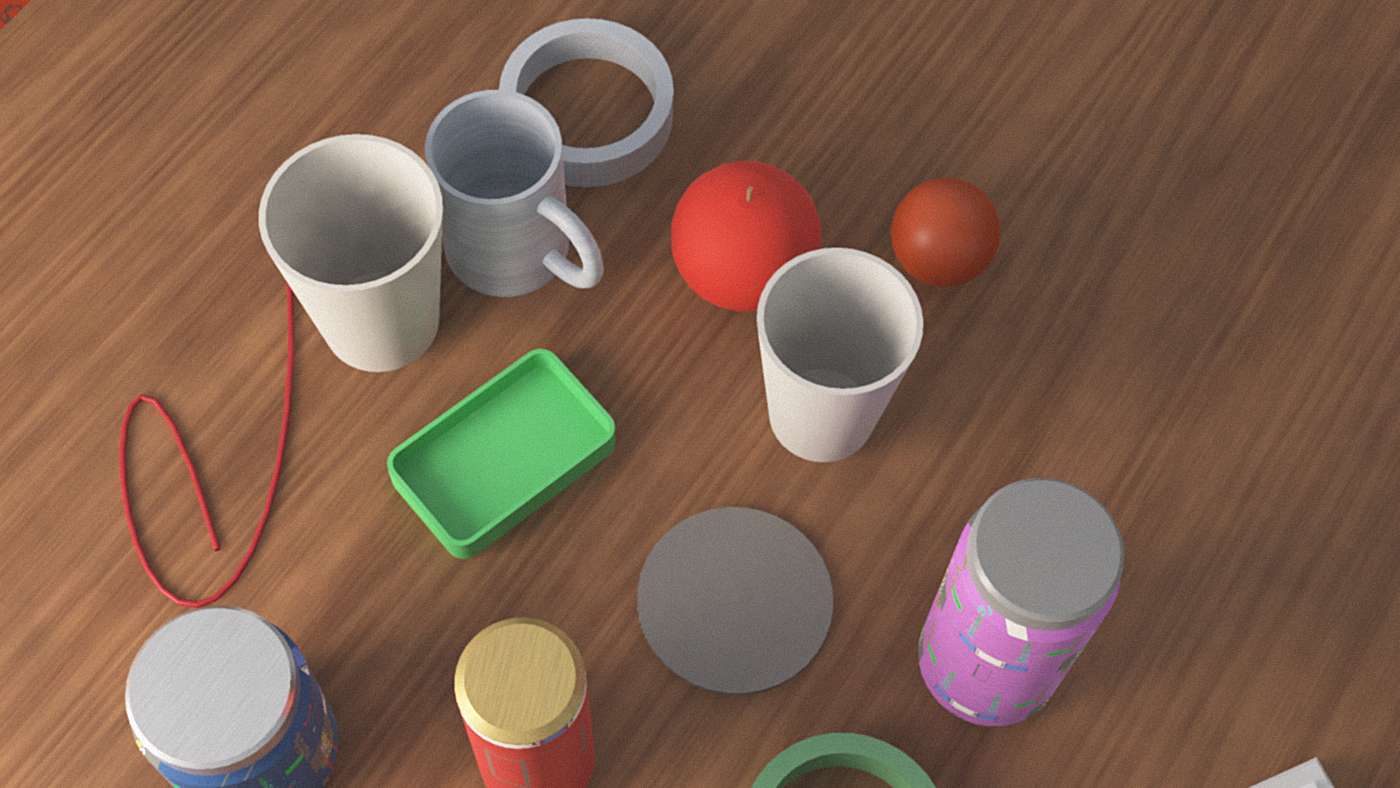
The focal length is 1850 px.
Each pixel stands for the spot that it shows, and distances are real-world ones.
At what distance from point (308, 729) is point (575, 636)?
14.8 cm

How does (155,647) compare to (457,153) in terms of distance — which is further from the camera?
(457,153)

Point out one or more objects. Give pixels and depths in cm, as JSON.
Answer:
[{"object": "jar", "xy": [1020, 600], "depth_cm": 74.6}, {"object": "cup", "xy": [356, 239], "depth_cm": 94.8}]

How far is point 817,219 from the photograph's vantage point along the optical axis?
0.940 metres

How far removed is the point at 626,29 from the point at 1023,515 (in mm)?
400

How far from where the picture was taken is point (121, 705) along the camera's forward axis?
87.4 centimetres

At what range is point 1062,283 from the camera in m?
0.985

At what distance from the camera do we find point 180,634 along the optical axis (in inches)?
30.80

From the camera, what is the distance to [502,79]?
1.005 m

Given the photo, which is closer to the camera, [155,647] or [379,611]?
[155,647]

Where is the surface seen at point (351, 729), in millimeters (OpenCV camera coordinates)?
(-164, 158, 872)

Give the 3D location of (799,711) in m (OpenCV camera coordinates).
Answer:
(0.047, 0.151, 0.881)

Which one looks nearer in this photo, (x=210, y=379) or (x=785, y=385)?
(x=785, y=385)

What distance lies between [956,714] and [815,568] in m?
0.098

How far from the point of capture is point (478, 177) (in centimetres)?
98.0

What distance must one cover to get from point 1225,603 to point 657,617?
0.279 m

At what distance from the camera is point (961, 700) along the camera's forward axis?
2.803ft

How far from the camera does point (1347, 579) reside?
916 mm
